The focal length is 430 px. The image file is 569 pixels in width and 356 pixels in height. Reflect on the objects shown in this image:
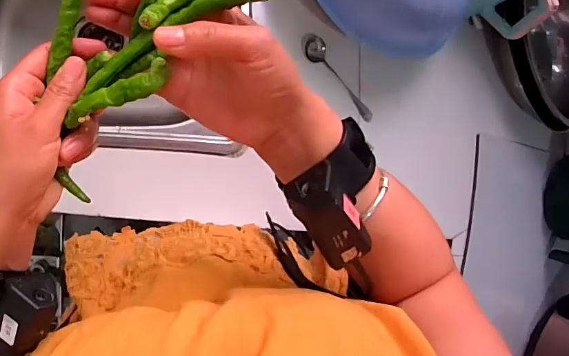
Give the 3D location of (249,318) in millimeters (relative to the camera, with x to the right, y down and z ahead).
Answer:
(-18, 83, 245)

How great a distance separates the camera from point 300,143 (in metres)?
0.27

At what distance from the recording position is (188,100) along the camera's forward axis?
10.46 inches

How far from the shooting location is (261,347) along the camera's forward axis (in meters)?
0.22

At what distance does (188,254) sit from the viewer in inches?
15.30

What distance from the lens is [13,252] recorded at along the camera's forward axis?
0.23m

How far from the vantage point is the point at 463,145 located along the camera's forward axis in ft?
2.40

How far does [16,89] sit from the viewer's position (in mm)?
217

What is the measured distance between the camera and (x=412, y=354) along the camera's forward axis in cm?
23.7

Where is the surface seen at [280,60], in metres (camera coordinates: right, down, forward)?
(0.000, -0.065, 0.235)

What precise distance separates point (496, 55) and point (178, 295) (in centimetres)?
73.2

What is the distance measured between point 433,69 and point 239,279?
545 mm

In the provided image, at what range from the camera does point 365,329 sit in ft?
0.81

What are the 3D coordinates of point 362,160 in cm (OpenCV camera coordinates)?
(5.5, -1.2, 28.9)
